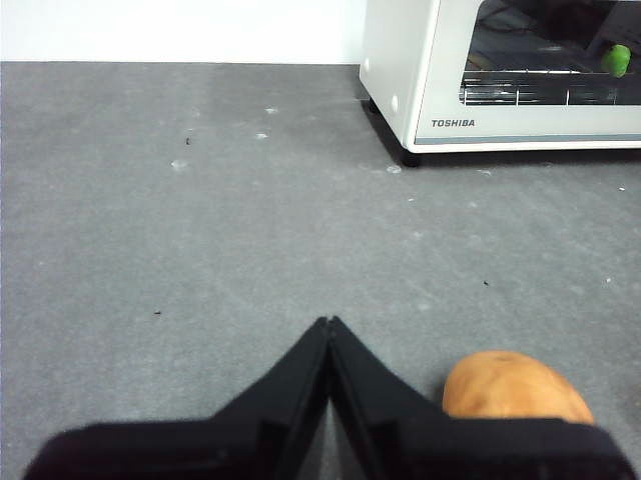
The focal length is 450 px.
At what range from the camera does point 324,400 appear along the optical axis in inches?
4.45

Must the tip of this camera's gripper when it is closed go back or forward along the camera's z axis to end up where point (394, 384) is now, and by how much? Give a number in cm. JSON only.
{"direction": "back", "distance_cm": 3.3}

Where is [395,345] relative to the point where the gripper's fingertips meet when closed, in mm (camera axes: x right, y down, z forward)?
(39, 33, 149)

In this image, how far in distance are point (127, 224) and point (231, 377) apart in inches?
6.70

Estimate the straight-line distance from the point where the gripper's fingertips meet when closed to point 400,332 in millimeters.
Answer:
165

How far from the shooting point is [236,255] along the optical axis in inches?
13.03

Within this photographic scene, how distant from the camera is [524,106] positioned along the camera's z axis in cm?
41.4

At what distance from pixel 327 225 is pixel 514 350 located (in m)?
0.167

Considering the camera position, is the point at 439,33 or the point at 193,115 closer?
the point at 439,33

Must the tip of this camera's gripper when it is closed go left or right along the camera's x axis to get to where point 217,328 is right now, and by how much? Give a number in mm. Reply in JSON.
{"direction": "left", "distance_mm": 68}

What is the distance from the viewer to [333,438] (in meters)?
0.224

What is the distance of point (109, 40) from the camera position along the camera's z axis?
65.8 cm

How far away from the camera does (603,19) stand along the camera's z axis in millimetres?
383

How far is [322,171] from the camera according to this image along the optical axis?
1.444 feet

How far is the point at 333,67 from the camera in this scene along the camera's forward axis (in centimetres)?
71.4

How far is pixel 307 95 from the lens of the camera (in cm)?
60.7

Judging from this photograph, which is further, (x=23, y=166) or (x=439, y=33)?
(x=23, y=166)

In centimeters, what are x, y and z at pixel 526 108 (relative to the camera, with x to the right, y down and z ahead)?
(18.0, -12.0, 41.5)

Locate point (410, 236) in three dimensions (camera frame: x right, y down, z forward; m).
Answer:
(0.065, -0.003, 0.362)

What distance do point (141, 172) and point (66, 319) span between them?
7.15 inches

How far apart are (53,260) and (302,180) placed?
21.0 cm

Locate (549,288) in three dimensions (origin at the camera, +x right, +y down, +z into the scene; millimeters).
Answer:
(156, 34, 322)

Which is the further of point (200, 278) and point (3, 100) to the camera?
point (3, 100)

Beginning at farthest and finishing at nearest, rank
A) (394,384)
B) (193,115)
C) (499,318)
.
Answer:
(193,115) → (499,318) → (394,384)

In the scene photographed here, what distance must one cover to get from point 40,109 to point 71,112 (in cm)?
3.7

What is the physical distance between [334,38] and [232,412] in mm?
727

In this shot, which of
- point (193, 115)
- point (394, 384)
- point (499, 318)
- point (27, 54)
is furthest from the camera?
point (27, 54)
